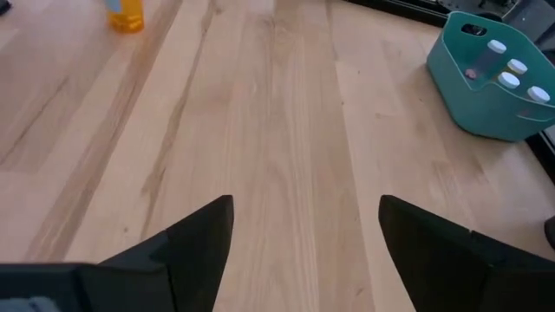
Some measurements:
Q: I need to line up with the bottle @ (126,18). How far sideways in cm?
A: From here, 19.4 cm to the left.
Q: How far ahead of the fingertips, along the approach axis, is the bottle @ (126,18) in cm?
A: About 27.4 cm.
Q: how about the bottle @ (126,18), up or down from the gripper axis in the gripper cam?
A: Needs to go up.
